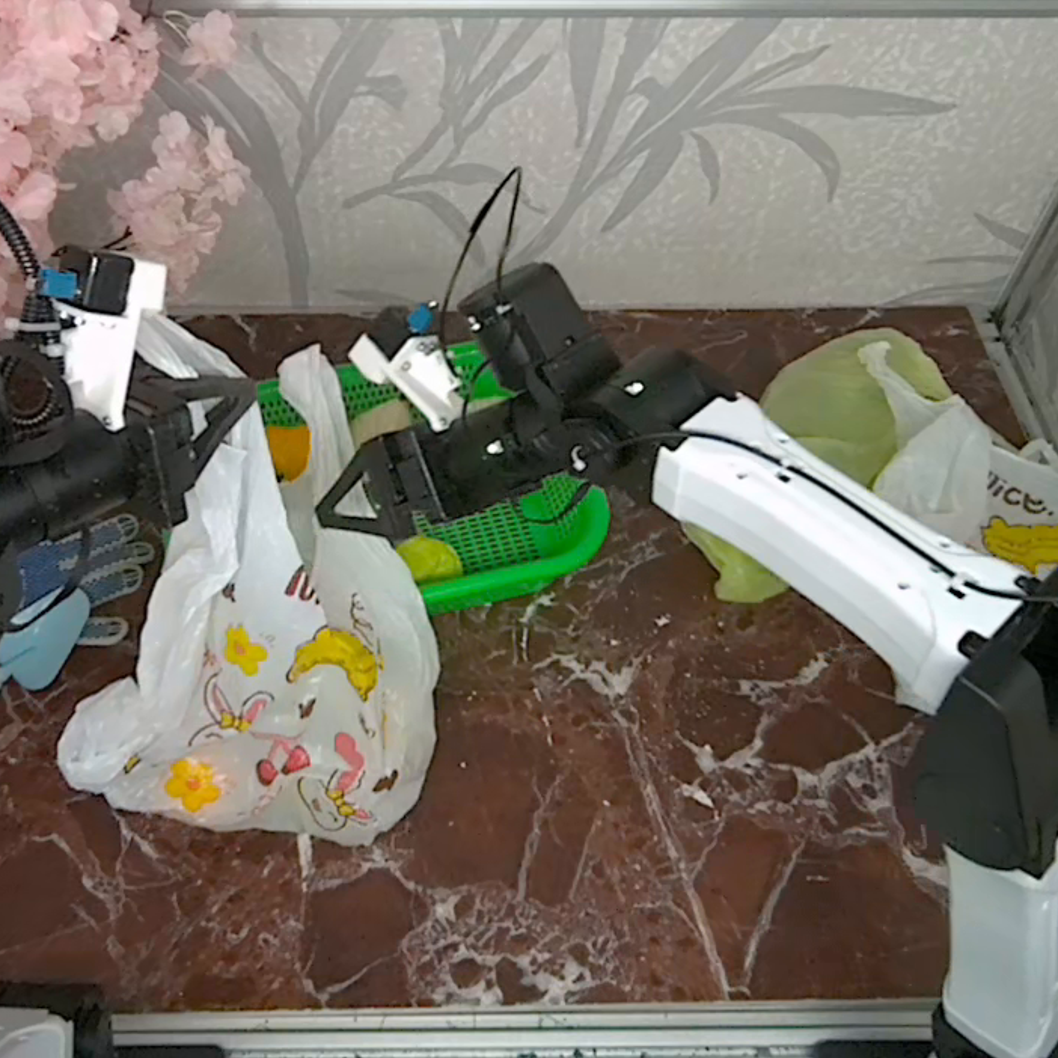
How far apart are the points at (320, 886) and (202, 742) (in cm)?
18.2
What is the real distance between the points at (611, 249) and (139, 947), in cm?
80.8
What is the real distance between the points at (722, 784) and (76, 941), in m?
0.513
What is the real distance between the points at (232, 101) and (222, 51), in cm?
24.9
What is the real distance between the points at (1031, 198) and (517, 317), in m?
0.793
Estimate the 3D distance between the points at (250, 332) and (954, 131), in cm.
75.6
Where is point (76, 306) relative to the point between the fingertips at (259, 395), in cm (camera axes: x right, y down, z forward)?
-7.7, -4.4, -10.2
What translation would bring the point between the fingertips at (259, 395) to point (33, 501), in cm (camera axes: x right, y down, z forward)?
-9.6, 5.4, -11.1
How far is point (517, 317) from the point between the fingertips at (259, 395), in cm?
16.1
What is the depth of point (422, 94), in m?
1.067
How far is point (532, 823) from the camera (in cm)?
87.8
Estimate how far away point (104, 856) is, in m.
0.859
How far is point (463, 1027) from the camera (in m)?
0.803
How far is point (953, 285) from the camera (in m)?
1.255
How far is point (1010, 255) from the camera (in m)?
1.213
